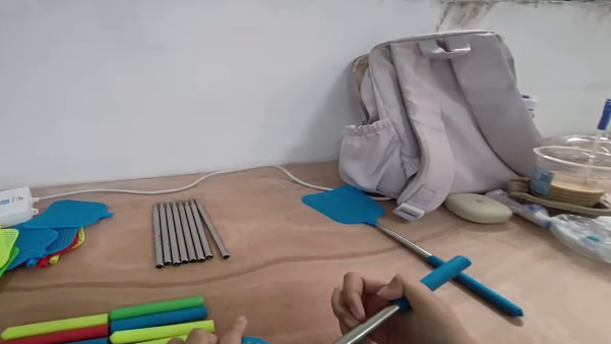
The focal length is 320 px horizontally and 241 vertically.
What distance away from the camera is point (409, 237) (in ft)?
1.741

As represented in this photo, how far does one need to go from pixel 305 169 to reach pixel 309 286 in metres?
0.357

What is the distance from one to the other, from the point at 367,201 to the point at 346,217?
69 millimetres

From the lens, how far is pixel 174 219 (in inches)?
18.79

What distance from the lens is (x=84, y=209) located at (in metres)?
0.460

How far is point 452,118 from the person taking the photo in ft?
2.150

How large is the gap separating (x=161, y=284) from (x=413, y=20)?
2.413ft

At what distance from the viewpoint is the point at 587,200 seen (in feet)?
2.027

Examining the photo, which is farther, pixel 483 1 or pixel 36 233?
pixel 483 1

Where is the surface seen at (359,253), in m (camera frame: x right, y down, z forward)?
(0.059, 0.133, 0.476)

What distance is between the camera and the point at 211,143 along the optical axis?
62.8 centimetres

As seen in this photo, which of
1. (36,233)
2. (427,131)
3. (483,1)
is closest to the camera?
(36,233)

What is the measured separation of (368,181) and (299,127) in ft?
0.661

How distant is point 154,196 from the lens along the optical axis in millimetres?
530

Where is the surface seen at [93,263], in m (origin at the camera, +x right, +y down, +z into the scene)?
(-0.257, 0.153, 0.369)

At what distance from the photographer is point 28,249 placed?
348mm

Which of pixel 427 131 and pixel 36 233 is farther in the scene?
pixel 427 131

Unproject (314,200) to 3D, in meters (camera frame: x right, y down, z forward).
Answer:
(0.009, 0.061, 0.585)

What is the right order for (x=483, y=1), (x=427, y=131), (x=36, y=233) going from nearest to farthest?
(x=36, y=233) < (x=427, y=131) < (x=483, y=1)

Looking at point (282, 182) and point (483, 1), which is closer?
point (282, 182)

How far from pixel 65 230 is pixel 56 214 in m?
0.068

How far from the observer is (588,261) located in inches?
21.35

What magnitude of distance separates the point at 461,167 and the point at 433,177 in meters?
0.136
